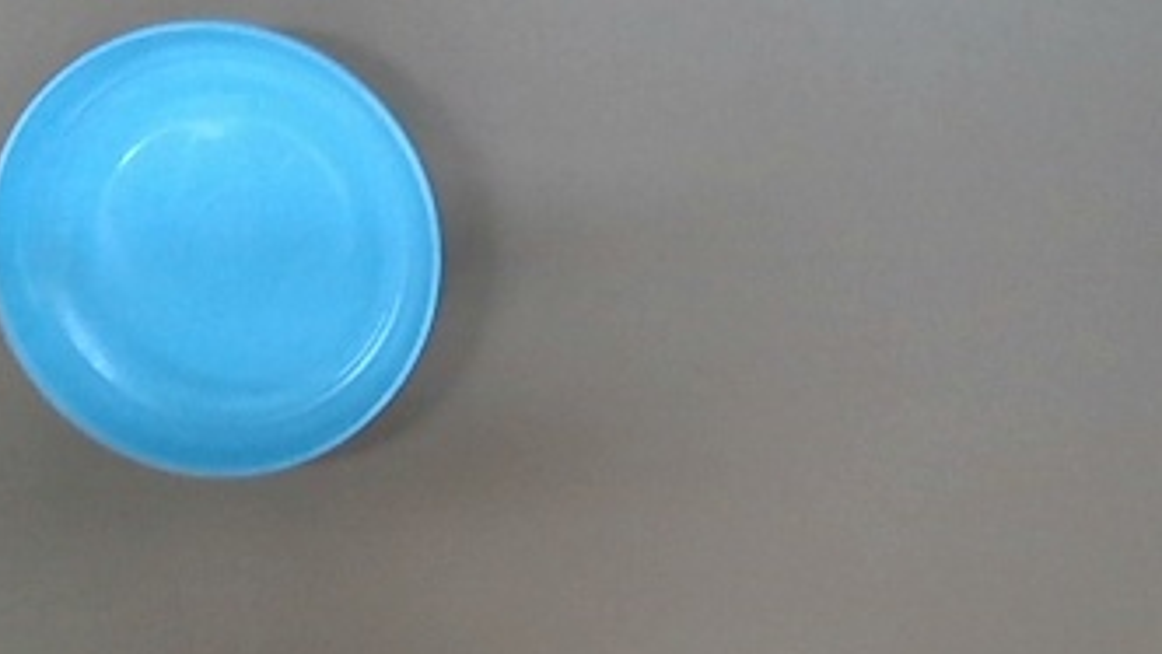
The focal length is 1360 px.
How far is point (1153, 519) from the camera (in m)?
0.614
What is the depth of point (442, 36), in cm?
58.9
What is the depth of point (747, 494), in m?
0.620
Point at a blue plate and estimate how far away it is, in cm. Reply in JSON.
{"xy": [215, 246], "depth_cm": 60.4}
